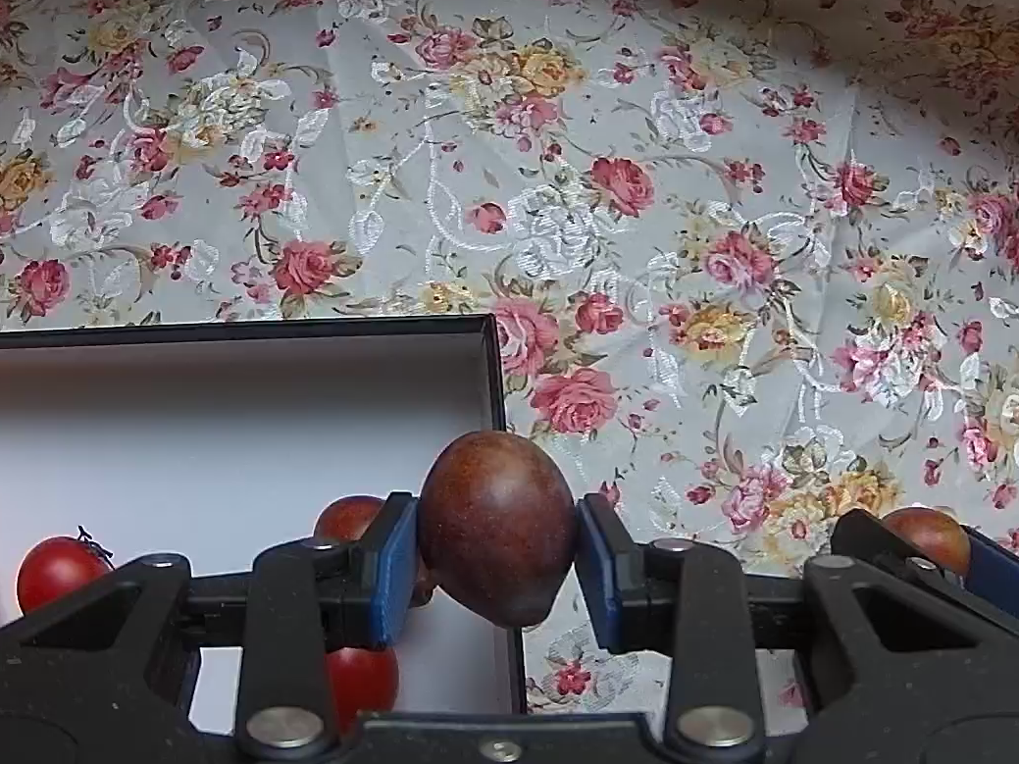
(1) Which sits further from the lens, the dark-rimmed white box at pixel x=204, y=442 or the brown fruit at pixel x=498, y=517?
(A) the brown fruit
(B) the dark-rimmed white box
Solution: B
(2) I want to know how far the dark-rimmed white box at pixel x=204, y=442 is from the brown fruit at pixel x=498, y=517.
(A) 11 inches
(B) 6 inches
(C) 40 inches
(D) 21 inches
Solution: B
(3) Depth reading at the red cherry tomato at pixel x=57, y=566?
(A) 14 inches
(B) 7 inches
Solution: B
